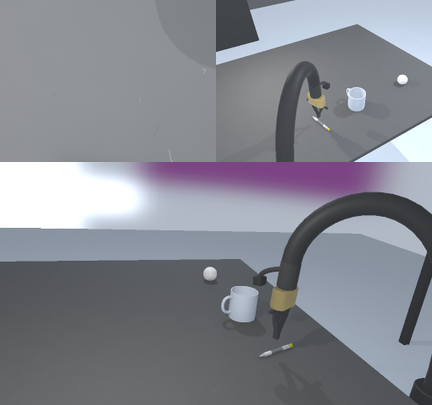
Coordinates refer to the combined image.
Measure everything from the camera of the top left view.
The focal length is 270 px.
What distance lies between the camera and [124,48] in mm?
177

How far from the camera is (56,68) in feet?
0.601

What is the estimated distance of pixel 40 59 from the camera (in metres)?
0.184

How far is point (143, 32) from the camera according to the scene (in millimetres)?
176

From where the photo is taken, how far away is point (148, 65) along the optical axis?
0.578 ft

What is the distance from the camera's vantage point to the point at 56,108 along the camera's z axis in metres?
0.184
